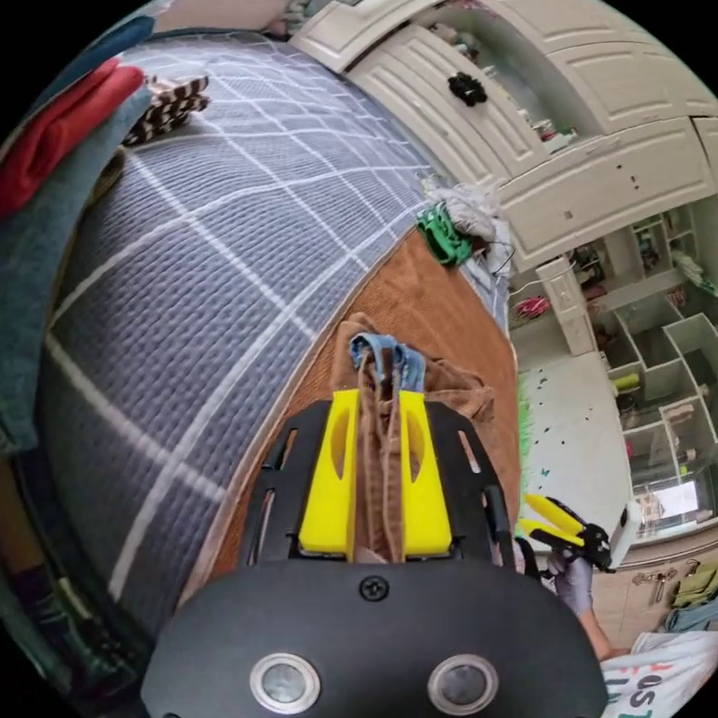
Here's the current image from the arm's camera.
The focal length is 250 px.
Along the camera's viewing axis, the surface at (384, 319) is 0.533 m out.
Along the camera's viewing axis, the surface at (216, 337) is 0.292 m out.
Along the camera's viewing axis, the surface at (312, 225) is 0.502 m out.
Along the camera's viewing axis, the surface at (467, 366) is 0.710 m out.
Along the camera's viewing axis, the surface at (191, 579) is 0.158 m out.
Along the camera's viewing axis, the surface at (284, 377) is 0.334 m out.
